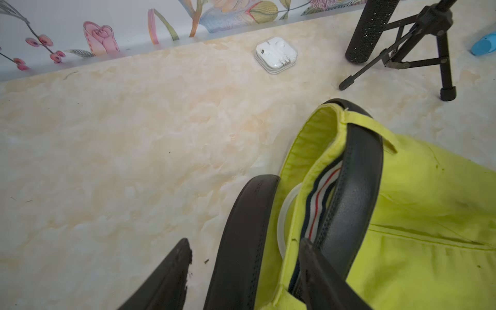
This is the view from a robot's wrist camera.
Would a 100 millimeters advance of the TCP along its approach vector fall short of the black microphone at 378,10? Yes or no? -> yes
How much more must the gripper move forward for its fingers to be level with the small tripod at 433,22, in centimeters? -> 20.0 centimeters
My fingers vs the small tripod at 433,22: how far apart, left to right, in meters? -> right by 0.236 meters
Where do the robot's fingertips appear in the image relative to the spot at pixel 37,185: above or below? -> below
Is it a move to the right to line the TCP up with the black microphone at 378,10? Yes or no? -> yes
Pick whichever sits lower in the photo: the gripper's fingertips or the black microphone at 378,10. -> the gripper's fingertips
